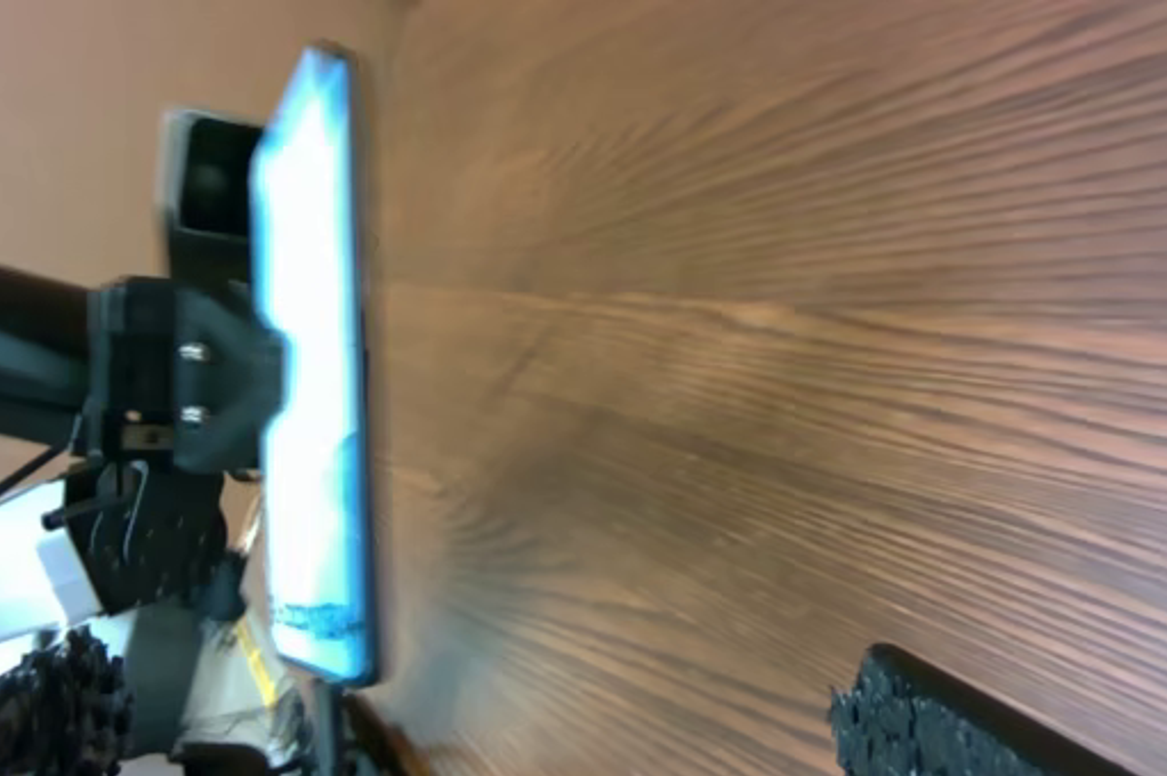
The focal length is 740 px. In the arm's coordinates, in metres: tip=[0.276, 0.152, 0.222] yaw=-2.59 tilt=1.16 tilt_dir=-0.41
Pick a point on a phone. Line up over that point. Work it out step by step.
Phone: pixel (307, 170)
Going straight down, the gripper lands at: (1114, 714)
Gap right in the picture ≈ -0.069 m
Gap up in the picture ≈ 0.127 m
Picture right, in the arm's axes = (cos(yaw), sin(yaw)) = (cos(-2.59), sin(-2.59)) = (-0.852, -0.524)
Picture up, in the arm's axes = (-sin(yaw), cos(yaw)) = (0.524, -0.852)
Move = gap right × picture right + gap up × picture up = -0.069 × (-0.852, -0.524) + 0.127 × (0.524, -0.852) = (0.125, -0.072) m
Target = tip + move = (0.276, 0.152) + (0.125, -0.072) = (0.401, 0.080) m
Length of the move = √(0.125² + (-0.072)²) = 0.144 m
Lined up already (within 0.02 m)? 0.144 ≥ 0.02, so no
